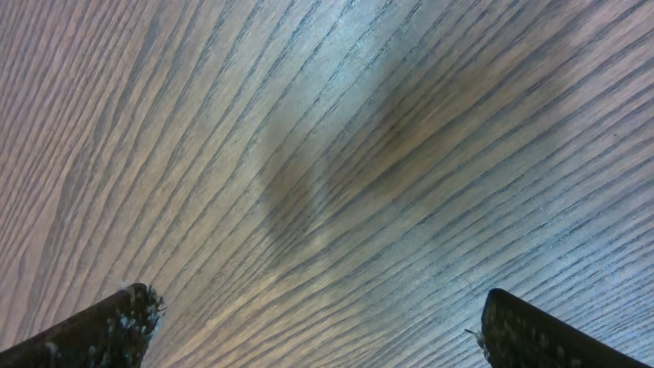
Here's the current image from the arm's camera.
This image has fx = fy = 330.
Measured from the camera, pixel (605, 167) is 5.0 in away.
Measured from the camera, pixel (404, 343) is 6.9 in away.
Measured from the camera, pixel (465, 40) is 4.9 in away.
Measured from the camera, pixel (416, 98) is 5.3 in away.
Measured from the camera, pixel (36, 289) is 9.2 in away.
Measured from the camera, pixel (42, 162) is 7.6 in away.
